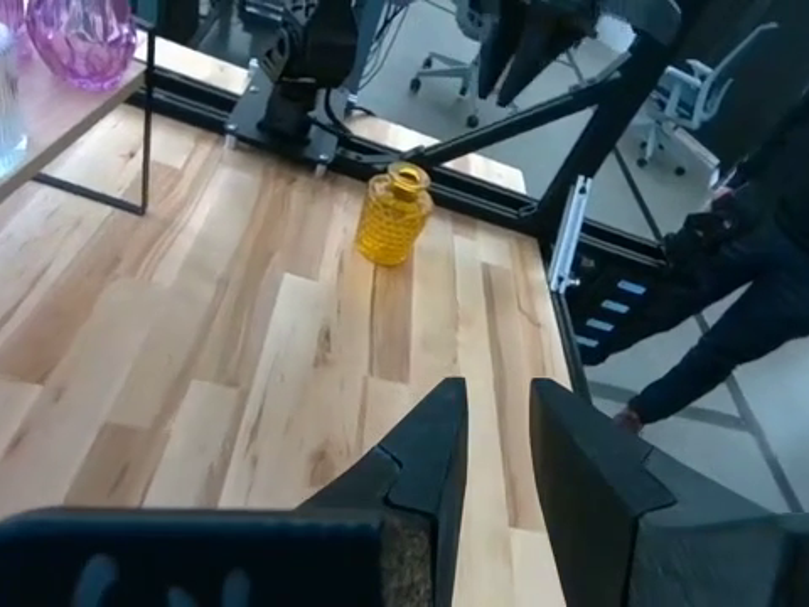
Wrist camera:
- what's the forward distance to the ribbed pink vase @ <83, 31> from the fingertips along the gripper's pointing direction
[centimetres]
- I'd say 28.7 cm.
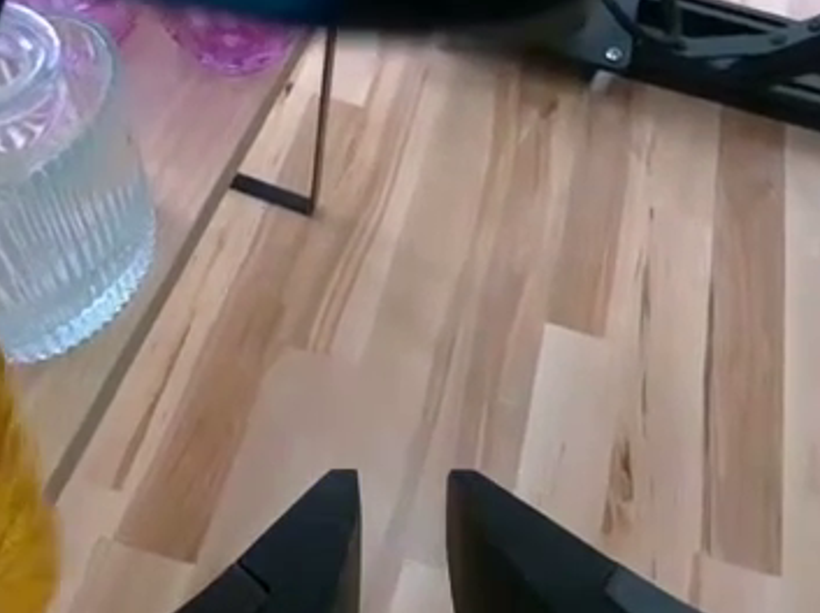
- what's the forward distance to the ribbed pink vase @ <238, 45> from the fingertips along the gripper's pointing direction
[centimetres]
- I'd say 17.6 cm.
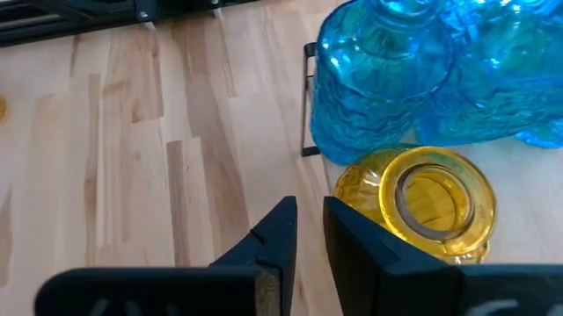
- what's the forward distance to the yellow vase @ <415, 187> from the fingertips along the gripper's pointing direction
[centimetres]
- I'd say 1.2 cm.
